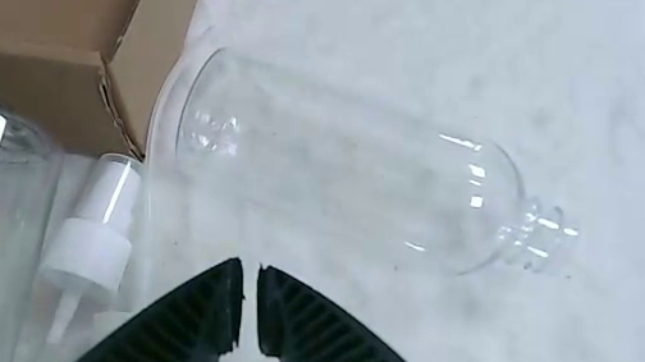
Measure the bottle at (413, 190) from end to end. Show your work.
Actual span ~ 13.2 cm
Edges: (184, 110), (563, 242)
Span in pixels = sqrt((563 - 184)**2 + (242 - 110)**2) = 401 px
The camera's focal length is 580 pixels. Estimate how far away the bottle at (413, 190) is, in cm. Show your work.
Distance from the camera = focal length * actual span / span in pixels = 580 * 13.2 / 401 = 19.1 cm
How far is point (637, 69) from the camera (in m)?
0.213
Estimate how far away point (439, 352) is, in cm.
16.9
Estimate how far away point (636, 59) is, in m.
0.215
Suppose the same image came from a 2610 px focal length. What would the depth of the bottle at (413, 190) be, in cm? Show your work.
Distance from the camera = focal length * actual span / span in pixels = 2610 * 13.2 / 401 = 85.9 cm
